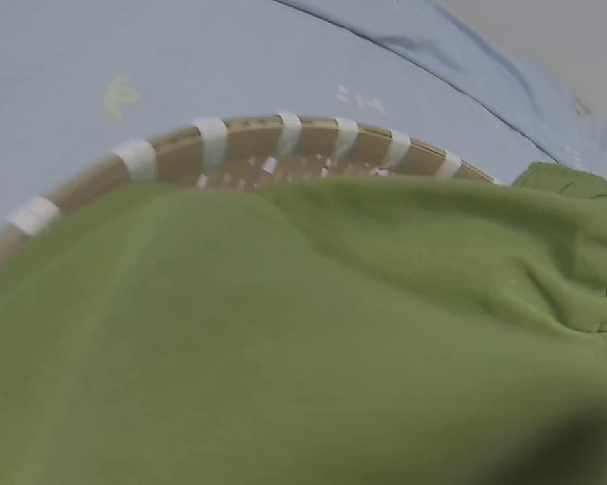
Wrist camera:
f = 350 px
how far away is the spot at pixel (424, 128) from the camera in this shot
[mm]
323
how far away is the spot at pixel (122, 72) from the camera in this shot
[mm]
208
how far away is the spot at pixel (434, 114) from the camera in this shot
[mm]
356
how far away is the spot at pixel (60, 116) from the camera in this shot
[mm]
166
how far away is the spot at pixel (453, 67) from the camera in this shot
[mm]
466
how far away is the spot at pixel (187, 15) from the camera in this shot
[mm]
292
